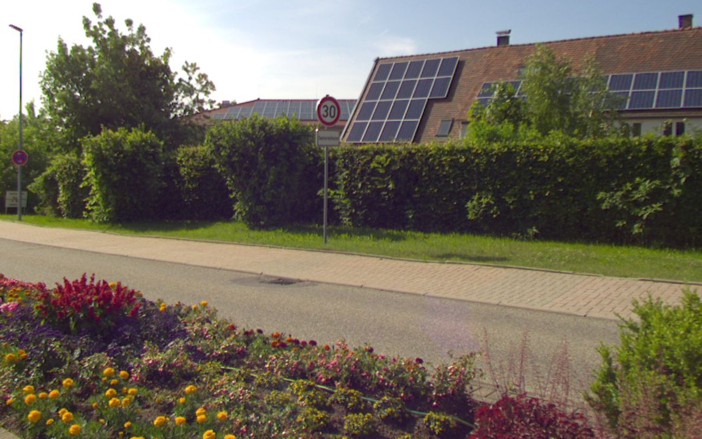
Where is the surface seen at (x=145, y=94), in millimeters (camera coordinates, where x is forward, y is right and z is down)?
(26121, -8819, -5169)

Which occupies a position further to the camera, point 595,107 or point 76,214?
point 76,214

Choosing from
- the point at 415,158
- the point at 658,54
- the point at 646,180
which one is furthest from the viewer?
the point at 658,54

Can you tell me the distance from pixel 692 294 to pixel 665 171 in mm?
5237

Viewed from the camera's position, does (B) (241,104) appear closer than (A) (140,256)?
No

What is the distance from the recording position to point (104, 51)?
78.3 feet

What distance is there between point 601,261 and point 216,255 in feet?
23.2

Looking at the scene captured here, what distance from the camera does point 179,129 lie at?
25820 mm

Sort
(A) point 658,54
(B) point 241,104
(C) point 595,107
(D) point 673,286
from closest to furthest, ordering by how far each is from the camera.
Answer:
(D) point 673,286, (C) point 595,107, (A) point 658,54, (B) point 241,104

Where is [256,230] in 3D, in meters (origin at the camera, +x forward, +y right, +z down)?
(15.93, -2.39, 0.29)

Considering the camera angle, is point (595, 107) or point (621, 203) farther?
point (595, 107)

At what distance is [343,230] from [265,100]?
48520 millimetres

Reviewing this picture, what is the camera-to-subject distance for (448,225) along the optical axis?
16.1m

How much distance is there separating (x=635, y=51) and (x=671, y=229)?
900 inches

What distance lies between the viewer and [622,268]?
10.4 metres

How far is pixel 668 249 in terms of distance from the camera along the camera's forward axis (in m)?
13.0

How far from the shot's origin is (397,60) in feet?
130

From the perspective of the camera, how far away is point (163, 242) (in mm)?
15507

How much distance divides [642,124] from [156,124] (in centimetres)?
2132

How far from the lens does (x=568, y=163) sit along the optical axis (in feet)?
46.5

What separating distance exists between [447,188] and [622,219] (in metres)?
3.74

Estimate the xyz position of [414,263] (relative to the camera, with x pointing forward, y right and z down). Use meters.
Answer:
(11.39, 1.05, 0.72)

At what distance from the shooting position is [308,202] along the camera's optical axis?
18.4 metres
